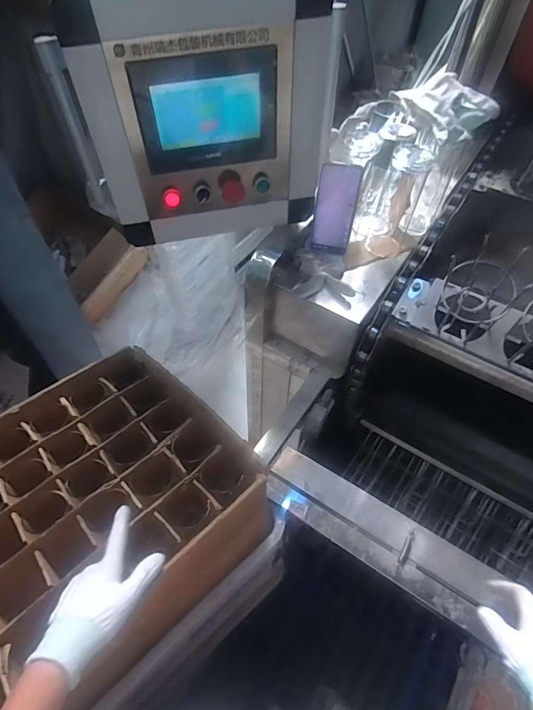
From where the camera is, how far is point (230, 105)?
0.625 metres

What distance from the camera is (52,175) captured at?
5.445ft

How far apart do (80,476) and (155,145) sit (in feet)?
1.739

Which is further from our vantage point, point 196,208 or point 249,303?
point 249,303

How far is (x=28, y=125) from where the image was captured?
1.529 metres

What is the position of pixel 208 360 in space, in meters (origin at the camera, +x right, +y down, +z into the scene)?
(-0.308, 0.035, 2.136)

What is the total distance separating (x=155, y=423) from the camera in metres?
0.689

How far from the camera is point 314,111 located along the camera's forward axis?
26.46 inches

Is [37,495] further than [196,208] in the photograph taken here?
No

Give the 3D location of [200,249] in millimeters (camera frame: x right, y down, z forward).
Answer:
(-307, -483, 1897)

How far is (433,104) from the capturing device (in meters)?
0.801

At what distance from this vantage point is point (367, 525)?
2.212 feet

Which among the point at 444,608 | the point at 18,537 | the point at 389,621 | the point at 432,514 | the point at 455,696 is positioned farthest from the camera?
the point at 389,621

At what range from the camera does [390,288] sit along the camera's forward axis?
0.772 m

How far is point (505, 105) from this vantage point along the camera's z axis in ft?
3.632

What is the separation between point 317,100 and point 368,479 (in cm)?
81.0

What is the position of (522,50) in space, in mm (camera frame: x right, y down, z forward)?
(619, -736, 1053)

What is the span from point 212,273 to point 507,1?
56.02 inches

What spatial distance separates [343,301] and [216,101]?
38.5 cm

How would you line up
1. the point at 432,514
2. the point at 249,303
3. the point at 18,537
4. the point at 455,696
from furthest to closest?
the point at 455,696
the point at 432,514
the point at 249,303
the point at 18,537

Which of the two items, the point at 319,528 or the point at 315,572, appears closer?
the point at 319,528

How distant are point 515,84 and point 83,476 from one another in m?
1.343

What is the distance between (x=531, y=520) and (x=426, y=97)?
0.901 metres
